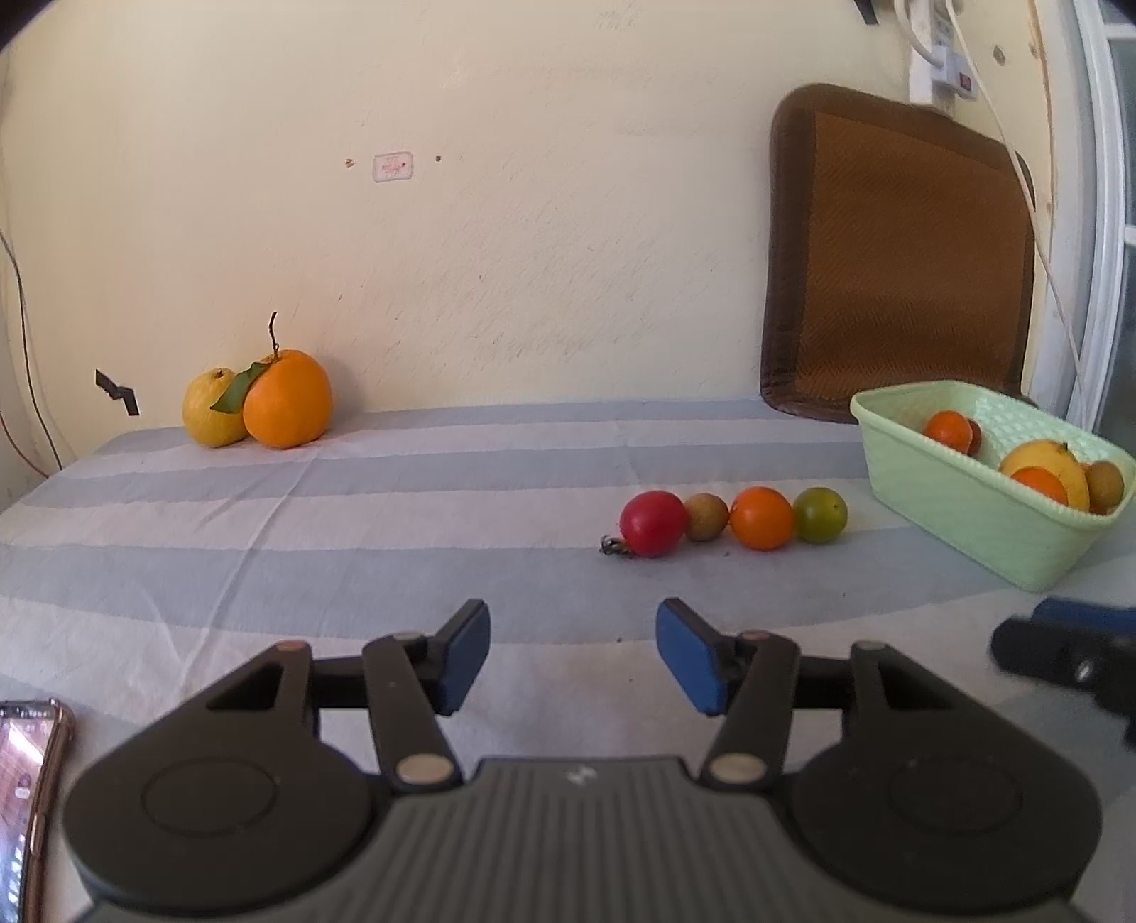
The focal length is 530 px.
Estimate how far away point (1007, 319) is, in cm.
44.9
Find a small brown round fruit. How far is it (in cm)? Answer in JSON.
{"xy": [708, 510], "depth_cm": 24.2}
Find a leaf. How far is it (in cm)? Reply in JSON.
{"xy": [231, 402], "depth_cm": 35.3}
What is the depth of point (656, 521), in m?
0.23
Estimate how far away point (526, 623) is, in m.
0.20
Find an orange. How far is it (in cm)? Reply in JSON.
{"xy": [759, 514], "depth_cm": 23.1}
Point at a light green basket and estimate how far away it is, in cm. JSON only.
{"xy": [992, 517], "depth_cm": 19.6}
